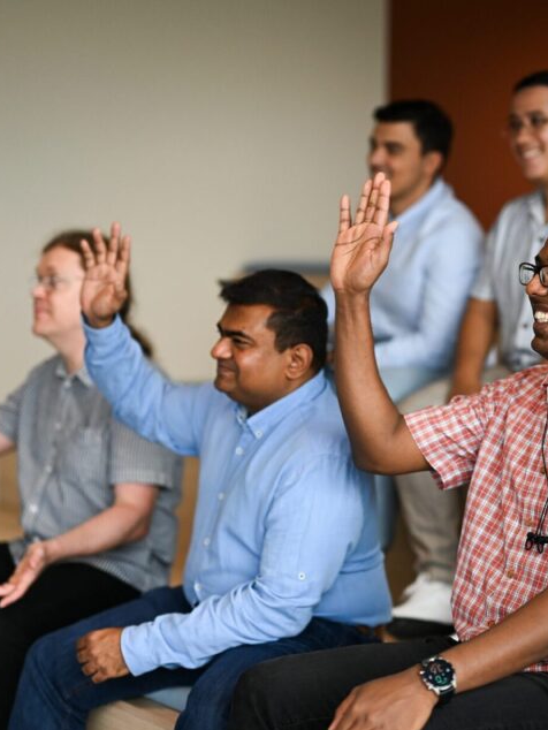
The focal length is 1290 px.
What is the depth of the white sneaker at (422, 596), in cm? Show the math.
Edges: (392, 609), (451, 608)
Real span across the view ≈ 13.7 cm
Span in pixels = √((451 - 392)² + (609 - 608)²) = 59 px
Distance from the camera = focal length · real span / span in pixels = 1290 · 13.7 / 59 = 299.5 cm
